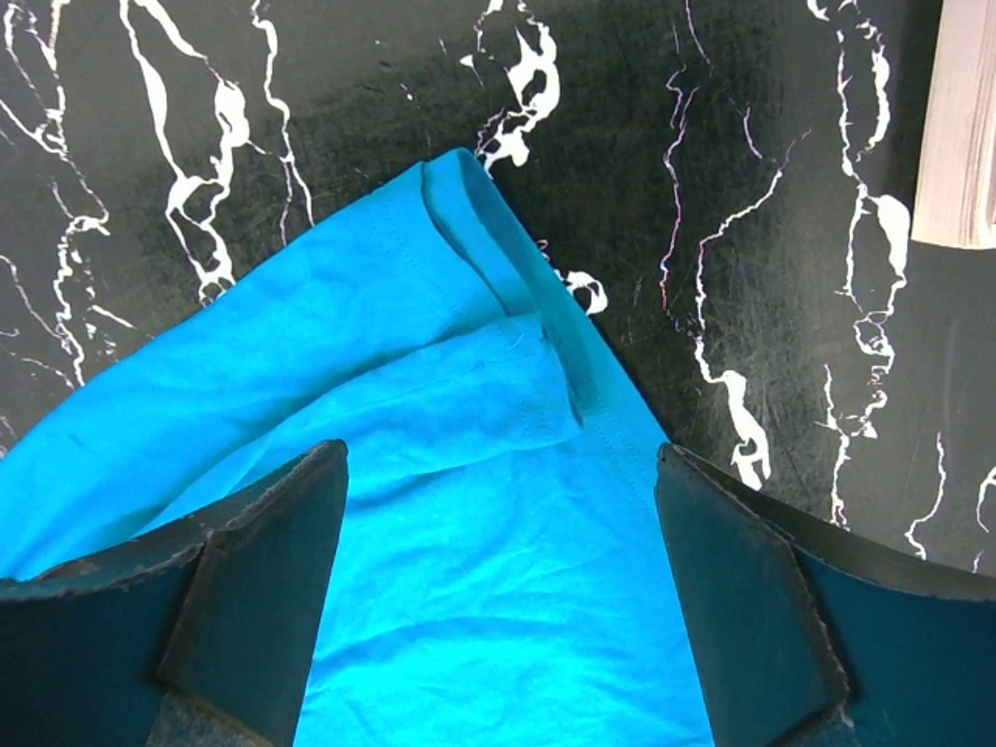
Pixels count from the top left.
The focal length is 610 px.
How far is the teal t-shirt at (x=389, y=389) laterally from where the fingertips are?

left 4.0 centimeters

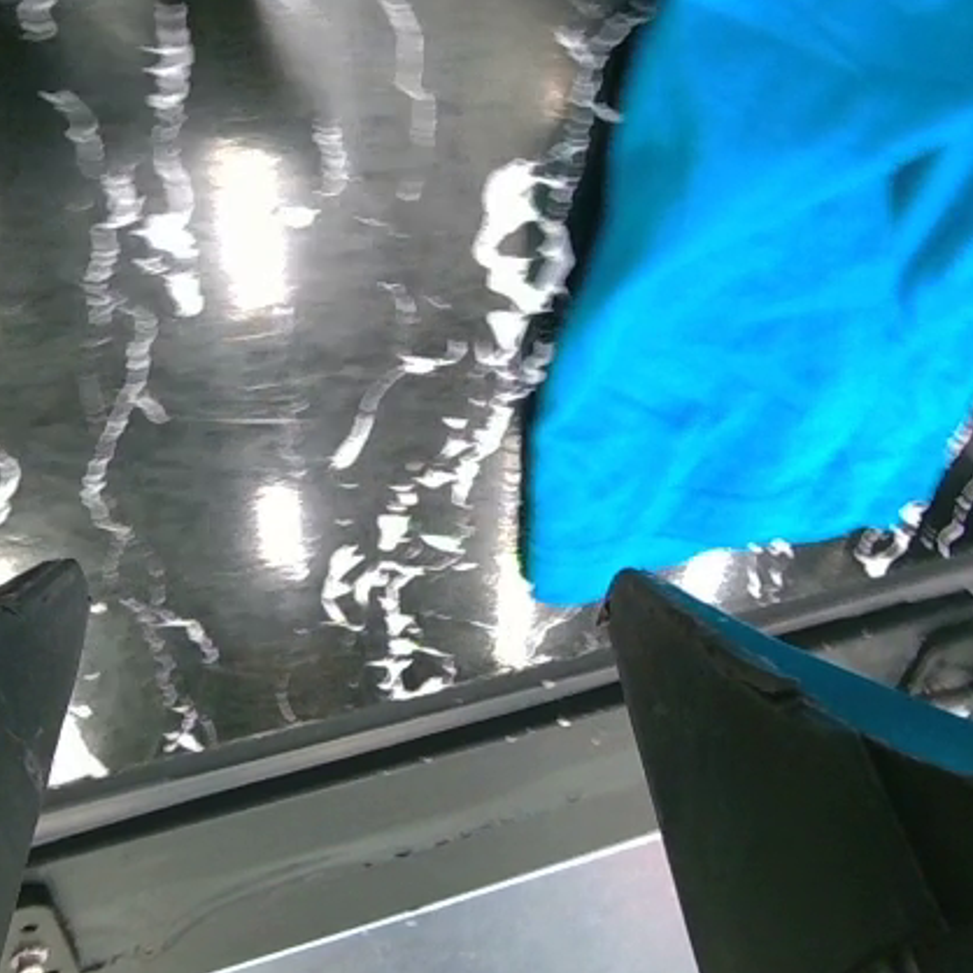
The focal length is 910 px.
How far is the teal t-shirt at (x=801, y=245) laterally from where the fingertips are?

right 12.4 centimeters

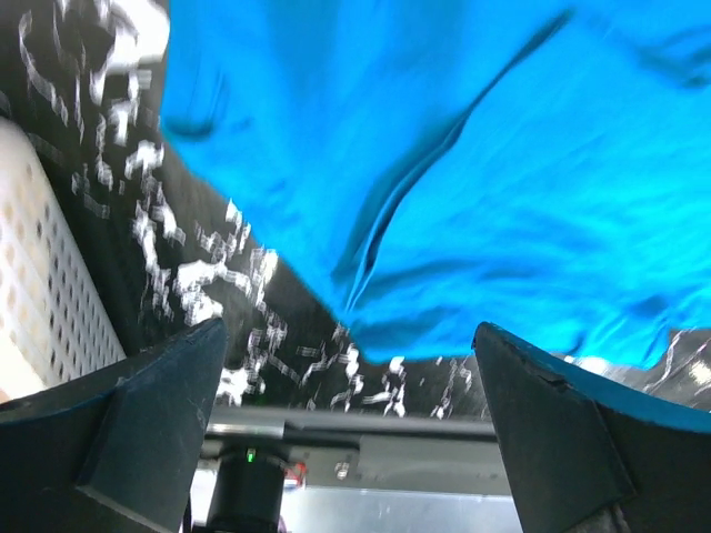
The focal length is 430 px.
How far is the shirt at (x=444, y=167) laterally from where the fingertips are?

right 4.2 centimeters

